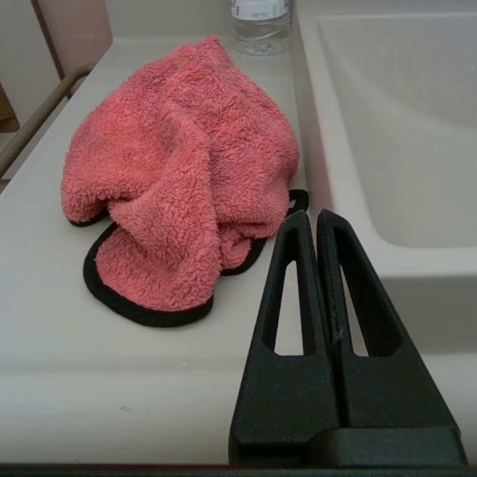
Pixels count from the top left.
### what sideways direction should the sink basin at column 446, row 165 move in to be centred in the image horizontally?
left

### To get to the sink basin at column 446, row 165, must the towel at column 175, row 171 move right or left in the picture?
right

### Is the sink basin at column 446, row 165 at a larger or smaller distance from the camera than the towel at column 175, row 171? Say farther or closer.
farther

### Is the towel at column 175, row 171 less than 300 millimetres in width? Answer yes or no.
yes

